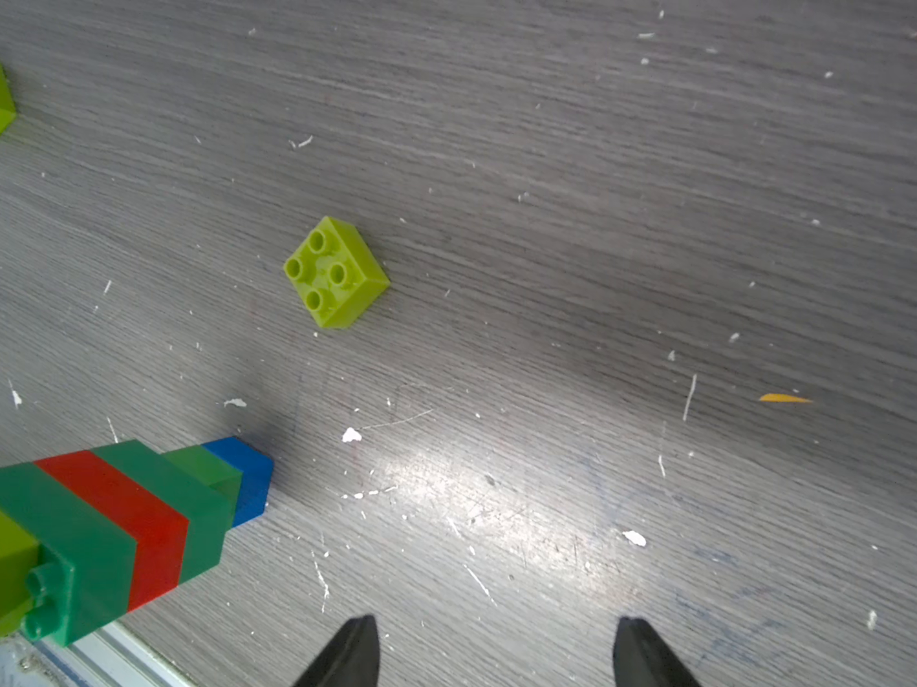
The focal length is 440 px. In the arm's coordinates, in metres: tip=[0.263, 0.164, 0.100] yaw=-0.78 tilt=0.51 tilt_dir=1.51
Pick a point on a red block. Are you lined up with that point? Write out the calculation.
Red block: at (89, 477)
Spot straight below the gripper: (585, 503)
Offset right in the picture ≈ -0.185 m
Offset up in the picture ≈ 0.009 m
Picture right, in the arm's axes = (cos(yaw), sin(yaw)) = (cos(-0.78), sin(-0.78)) = (0.711, -0.703)
Picture up, in the arm's axes = (-sin(yaw), cos(yaw)) = (0.703, 0.711)
Move = offset right × picture right + offset up × picture up = -0.185 × (0.711, -0.703) + 0.009 × (0.703, 0.711) = (-0.125, 0.136) m
New position = tip + move = (0.263, 0.164) + (-0.125, 0.136) = (0.138, 0.300) m
Length of the move = √((-0.125)² + 0.136²) = 0.185 m
Lined up (within 0.02 m)? 0.185 ≥ 0.02, so no
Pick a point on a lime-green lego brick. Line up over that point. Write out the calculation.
Lime-green lego brick: at (335, 273)
Spot straight below the gripper: (585, 503)
Offset right in the picture ≈ -0.104 m
Offset up in the picture ≈ 0.088 m
Picture right, in the arm's axes = (cos(yaw), sin(yaw)) = (cos(-0.78), sin(-0.78)) = (0.711, -0.703)
Picture up, in the arm's axes = (-sin(yaw), cos(yaw)) = (0.703, 0.711)
Move = offset right × picture right + offset up × picture up = -0.104 × (0.711, -0.703) + 0.088 × (0.703, 0.711) = (-0.012, 0.136) m
New position = tip + move = (0.263, 0.164) + (-0.012, 0.136) = (0.251, 0.300) m
Length of the move = √((-0.012)² + 0.136²) = 0.137 m
Lined up before moving (within 0.02 m)? 0.137 ≥ 0.02, so no
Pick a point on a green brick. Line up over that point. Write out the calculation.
Green brick: at (197, 502)
Spot straight below the gripper: (585, 503)
Offset right in the picture ≈ -0.159 m
Offset up in the picture ≈ -0.004 m
Picture right, in the arm's axes = (cos(yaw), sin(yaw)) = (cos(-0.78), sin(-0.78)) = (0.711, -0.703)
Picture up, in the arm's axes = (-sin(yaw), cos(yaw)) = (0.703, 0.711)
Move = offset right × picture right + offset up × picture up = -0.159 × (0.711, -0.703) + (-0.004) × (0.703, 0.711) = (-0.116, 0.109) m
New position = tip + move = (0.263, 0.164) + (-0.116, 0.109) = (0.147, 0.273) m
Length of the move = √((-0.116)² + 0.109²) = 0.159 m
Lined up before moving (within 0.02 m)? 0.159 ≥ 0.02, so no
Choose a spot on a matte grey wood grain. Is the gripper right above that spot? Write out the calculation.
Matte grey wood grain: at (619, 184)
Spot straight below the gripper: (585, 503)
Offset right in the picture ≈ 0.011 m
Offset up in the picture ≈ 0.117 m
Picture right, in the arm's axes = (cos(yaw), sin(yaw)) = (cos(-0.78), sin(-0.78)) = (0.711, -0.703)
Picture up, in the arm's axes = (-sin(yaw), cos(yaw)) = (0.703, 0.711)
Move = offset right × picture right + offset up × picture up = 0.011 × (0.711, -0.703) + 0.117 × (0.703, 0.711) = (0.090, 0.075) m
New position = tip + move = (0.263, 0.164) + (0.090, 0.075) = (0.353, 0.239) m
Length of the move = √(0.090² + 0.075²) = 0.117 m
Lined up (within 0.02 m)? 0.117 ≥ 0.02, so no
